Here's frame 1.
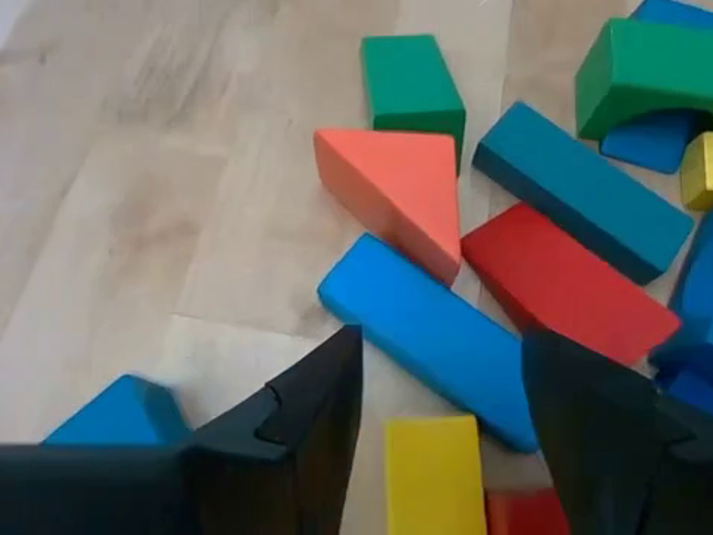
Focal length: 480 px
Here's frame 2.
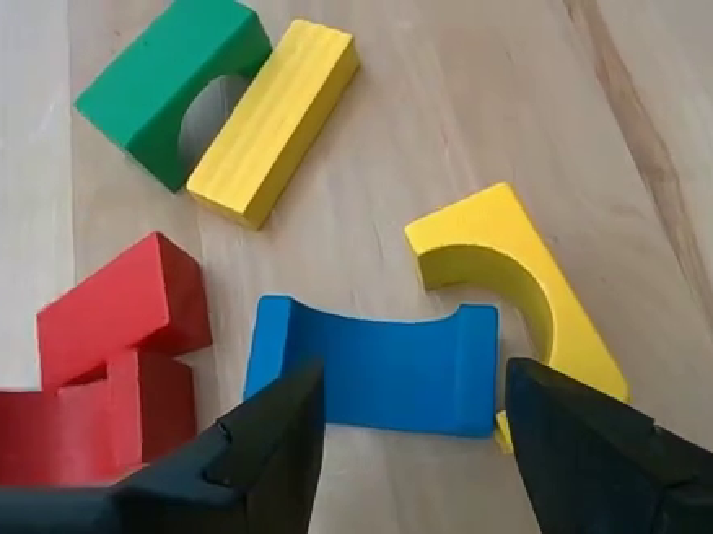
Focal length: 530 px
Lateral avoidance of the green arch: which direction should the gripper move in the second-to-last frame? Left
